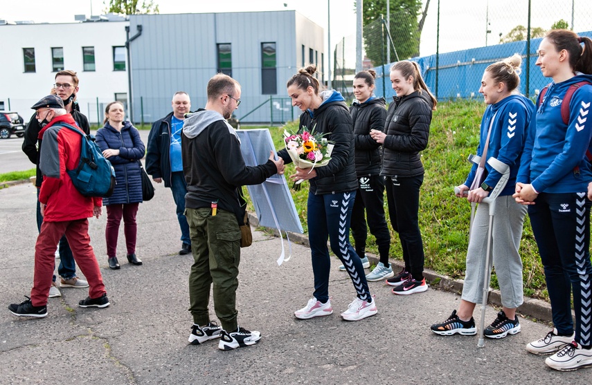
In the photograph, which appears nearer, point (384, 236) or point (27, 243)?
point (384, 236)

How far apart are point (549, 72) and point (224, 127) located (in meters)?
2.32

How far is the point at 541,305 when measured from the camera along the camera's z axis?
497cm

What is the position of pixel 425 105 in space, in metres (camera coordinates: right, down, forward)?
(1.25, -0.84, 5.50)

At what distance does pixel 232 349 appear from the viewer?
14.8 ft

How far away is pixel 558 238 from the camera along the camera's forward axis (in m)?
3.94

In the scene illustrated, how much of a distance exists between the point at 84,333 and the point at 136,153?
2791 millimetres

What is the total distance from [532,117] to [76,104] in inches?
187

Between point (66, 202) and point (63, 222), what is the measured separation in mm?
206

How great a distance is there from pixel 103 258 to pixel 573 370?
18.8 feet

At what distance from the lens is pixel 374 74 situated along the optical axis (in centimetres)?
652

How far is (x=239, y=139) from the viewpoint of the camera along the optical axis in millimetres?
4617

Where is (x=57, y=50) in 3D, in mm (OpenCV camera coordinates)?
(-19146, -11410, 45781)

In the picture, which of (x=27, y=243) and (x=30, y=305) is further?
(x=27, y=243)

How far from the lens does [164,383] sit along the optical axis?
3.94 meters

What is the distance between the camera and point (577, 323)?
401 cm

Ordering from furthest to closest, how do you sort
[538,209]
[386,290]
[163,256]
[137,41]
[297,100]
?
[137,41] → [163,256] → [386,290] → [297,100] → [538,209]

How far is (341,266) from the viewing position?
22.3ft

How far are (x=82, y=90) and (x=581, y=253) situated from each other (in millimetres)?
46580

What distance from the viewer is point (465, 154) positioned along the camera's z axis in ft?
29.8

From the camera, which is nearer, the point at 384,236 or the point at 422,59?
the point at 384,236

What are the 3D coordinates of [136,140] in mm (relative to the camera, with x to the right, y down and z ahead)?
(-2049, -665, 7297)

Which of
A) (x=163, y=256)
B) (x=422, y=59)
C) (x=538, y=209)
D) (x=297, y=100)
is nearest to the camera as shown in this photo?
(x=538, y=209)
